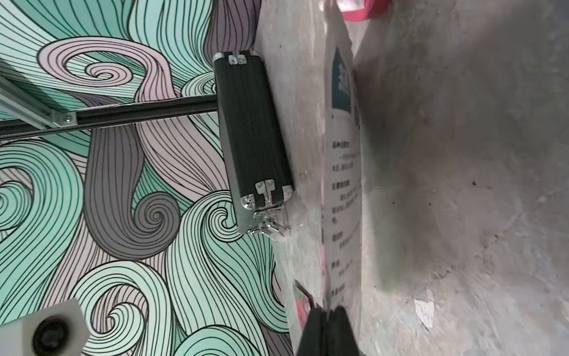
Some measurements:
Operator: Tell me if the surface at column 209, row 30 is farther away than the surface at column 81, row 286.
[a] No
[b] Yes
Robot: [a]
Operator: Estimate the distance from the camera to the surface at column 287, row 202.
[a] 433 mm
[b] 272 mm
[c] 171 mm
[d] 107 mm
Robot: [a]
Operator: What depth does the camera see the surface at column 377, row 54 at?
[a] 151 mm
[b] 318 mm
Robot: [a]
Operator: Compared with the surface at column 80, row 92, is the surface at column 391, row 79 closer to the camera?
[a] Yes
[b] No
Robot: [a]
